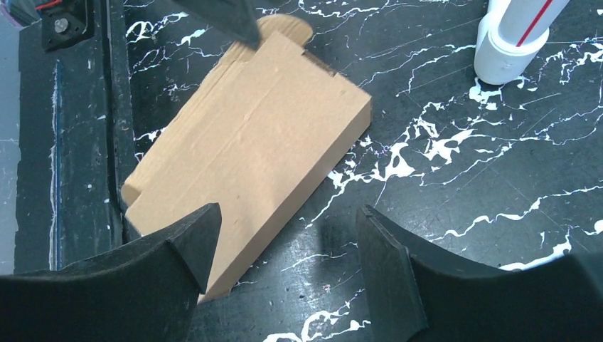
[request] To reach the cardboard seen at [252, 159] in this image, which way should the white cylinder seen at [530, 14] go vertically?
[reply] Down.
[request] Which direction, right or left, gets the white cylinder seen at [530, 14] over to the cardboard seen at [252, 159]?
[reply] Left.
